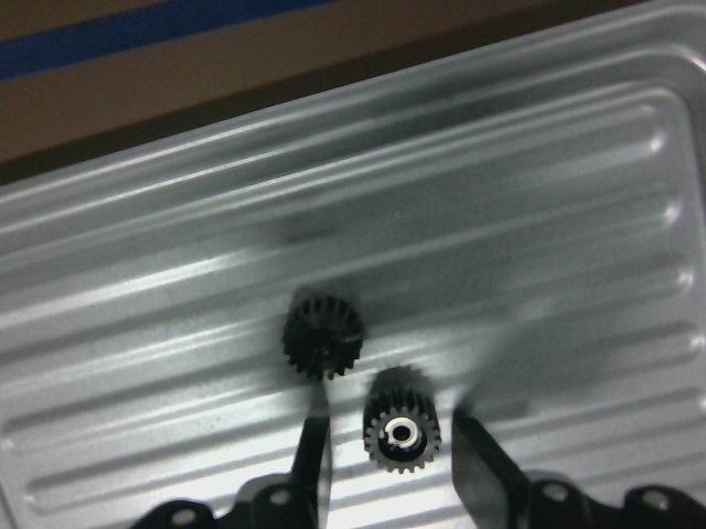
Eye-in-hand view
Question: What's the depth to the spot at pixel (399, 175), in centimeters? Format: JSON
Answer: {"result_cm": 14.0}

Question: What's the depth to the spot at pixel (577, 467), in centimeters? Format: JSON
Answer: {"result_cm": 15.0}

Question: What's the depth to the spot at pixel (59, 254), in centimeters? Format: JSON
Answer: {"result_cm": 14.5}

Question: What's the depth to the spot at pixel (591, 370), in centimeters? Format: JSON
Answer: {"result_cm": 14.6}

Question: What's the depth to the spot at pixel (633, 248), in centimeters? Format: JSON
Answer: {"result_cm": 14.1}

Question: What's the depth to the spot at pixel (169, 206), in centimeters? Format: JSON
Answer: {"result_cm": 14.2}

